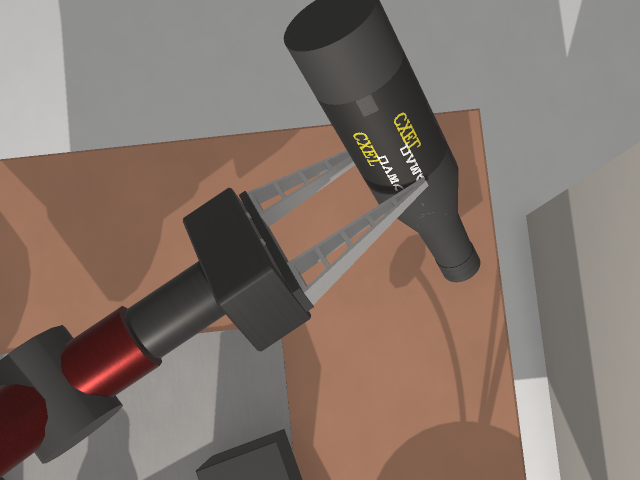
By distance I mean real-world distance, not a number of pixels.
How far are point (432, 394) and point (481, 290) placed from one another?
0.297 feet

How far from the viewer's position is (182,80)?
5.063 ft

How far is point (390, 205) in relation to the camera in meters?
0.513

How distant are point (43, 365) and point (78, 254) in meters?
0.153

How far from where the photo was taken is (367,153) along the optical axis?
1.644ft

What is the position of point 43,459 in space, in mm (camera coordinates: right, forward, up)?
(-178, 518, -141)

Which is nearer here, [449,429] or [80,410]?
[80,410]

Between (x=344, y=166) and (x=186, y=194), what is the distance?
0.515 ft

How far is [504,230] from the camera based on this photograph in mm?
1491

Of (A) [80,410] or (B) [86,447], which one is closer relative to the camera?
(A) [80,410]

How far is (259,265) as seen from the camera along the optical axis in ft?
1.602

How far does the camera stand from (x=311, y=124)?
1.525m

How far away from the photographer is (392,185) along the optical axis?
51.7 centimetres

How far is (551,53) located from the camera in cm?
152.5

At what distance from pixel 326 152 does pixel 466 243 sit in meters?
0.144

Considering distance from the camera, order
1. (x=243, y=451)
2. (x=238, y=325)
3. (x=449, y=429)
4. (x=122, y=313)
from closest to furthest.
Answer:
(x=238, y=325)
(x=122, y=313)
(x=243, y=451)
(x=449, y=429)

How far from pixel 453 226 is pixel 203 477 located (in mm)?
246

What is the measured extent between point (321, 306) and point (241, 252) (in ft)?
0.499

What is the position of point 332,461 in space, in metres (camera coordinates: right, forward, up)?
(0.010, 0.627, -0.172)

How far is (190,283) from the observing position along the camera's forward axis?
1.715 feet

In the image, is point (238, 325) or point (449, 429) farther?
point (449, 429)

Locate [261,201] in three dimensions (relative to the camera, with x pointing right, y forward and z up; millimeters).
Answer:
(-43, 589, 28)

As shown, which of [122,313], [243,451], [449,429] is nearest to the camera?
[122,313]
